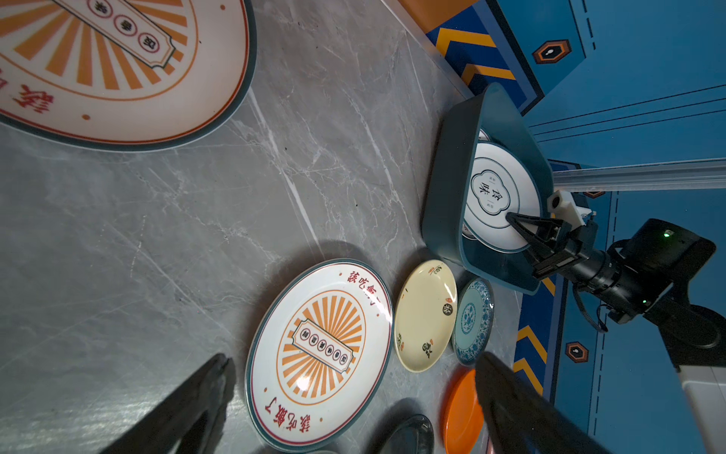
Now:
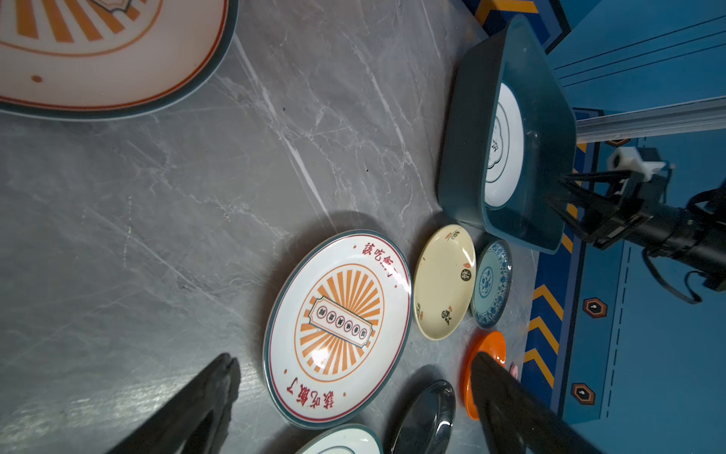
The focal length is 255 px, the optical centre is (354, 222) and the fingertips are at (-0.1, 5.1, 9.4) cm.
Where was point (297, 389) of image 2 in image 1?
[275, 409]
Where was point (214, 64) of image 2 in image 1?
[230, 111]
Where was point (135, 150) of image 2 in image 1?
[155, 177]
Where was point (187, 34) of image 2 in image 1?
[210, 86]
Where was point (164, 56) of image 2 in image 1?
[189, 103]
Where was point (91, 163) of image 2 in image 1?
[116, 185]
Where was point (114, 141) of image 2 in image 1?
[138, 168]
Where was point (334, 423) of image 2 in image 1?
[309, 448]
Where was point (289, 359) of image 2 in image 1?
[270, 378]
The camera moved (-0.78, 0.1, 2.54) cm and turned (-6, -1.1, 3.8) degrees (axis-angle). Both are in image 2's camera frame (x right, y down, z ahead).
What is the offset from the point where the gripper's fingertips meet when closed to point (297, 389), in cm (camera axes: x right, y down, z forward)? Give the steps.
Match in image 1: (275, 409)
Lens distortion: small
Without the rotation = (275, 409) rotated by (6, 1.1, -3.8) degrees = (296, 374)
Shift in y = 374 - 389 = -15 px
Pixels from centre = 374 - 222 = 152 px
Depth = (focal length × move down - pixels from centre × move ahead) / shift = (255 × 0.1 - 152 × 2.54) / (-15) = (25.5 - 386.08) / (-15) = -360.58 / (-15) = 24.0 cm
Right of the camera ≈ -5.3 cm
Down from the camera ≈ 14.7 cm
From the fingertips = (right, down, depth) - fingertips = (-5.3, 14.7, 24.0) - (-0.1, 5.1, 9.4) = (-5.2, 9.6, 14.6) cm
If I closed now, would that point be between the fingertips? no
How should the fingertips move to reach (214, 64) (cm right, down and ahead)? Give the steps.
Match in image 1: (230, 111)
Lens distortion: small
Without the rotation = (230, 111) rotated by (6, 1.1, -3.8) degrees = (222, 88)
Shift in y = 88 - 64 = 24 px
Pixels from centre = 88 - 222 = -134 px
Depth = (focal length × move down - pixels from centre × move ahead) / shift = (255 × 0.1 - (-134) × 2.54) / 24 = (25.5 - (-340.36)) / 24 = 365.86 / 24 = 15.2 cm
Right of the camera ≈ -8.3 cm
Down from the camera ≈ -8.8 cm
From the fingertips = (right, down, depth) - fingertips = (-8.3, -8.8, 15.2) - (-0.1, 5.1, 9.4) = (-8.2, -13.9, 5.8) cm
If I closed now, would that point be between the fingertips? no
